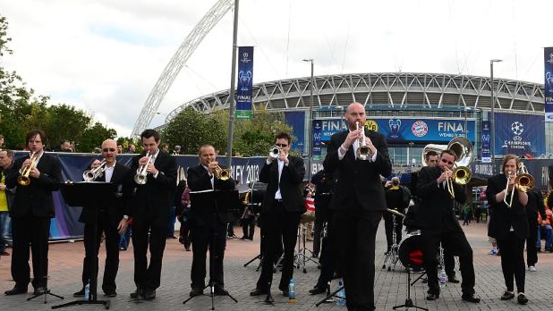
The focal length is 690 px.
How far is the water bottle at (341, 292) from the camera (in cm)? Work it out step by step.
Endpoints: (341, 280), (341, 305)
Real span: about 33.1 cm
Apparent span = 305 - 280 = 25 px
Depth = focal length * real span / apparent span = 690 * 33.1 / 25 = 913.6 cm
